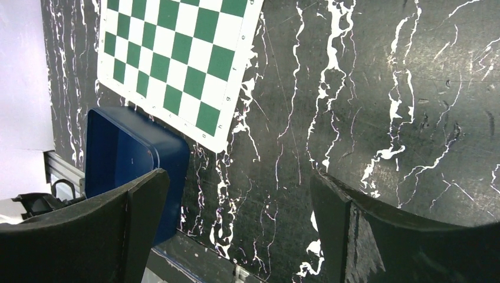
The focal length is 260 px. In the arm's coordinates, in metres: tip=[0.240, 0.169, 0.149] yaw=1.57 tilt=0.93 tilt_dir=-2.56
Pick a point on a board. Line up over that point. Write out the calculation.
Board: pixel (176, 42)
Spot straight below the gripper: (321, 145)
Offset right in the image ≈ -0.207 m
Offset up in the image ≈ 0.129 m
Image right, in the arm's axes = (cos(yaw), sin(yaw)) = (cos(1.57), sin(1.57)) = (0.001, 1.000)
Image up, in the arm's axes = (-sin(yaw), cos(yaw)) = (-1.000, 0.001)
Move = offset right × image right + offset up × image up = -0.207 × (0.001, 1.000) + 0.129 × (-1.000, 0.001) = (-0.129, -0.207) m
Target = tip + move = (0.240, 0.169) + (-0.129, -0.207) = (0.111, -0.038) m
Length of the move = √((-0.129)² + (-0.207)²) = 0.244 m
Lined up to begin with (within 0.02 m)? 0.244 ≥ 0.02, so no
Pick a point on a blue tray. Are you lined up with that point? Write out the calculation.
Blue tray: pixel (132, 147)
Spot straight below the gripper: (321, 145)
Offset right in the image ≈ -0.340 m
Offset up in the image ≈ -0.028 m
Image right, in the arm's axes = (cos(yaw), sin(yaw)) = (cos(1.57), sin(1.57)) = (0.001, 1.000)
Image up, in the arm's axes = (-sin(yaw), cos(yaw)) = (-1.000, 0.001)
Move = offset right × image right + offset up × image up = -0.340 × (0.001, 1.000) + (-0.028) × (-1.000, 0.001) = (0.028, -0.340) m
Target = tip + move = (0.240, 0.169) + (0.028, -0.340) = (0.268, -0.171) m
Length of the move = √(0.028² + (-0.340)²) = 0.341 m
Lined up (within 0.02 m)? 0.341 ≥ 0.02, so no
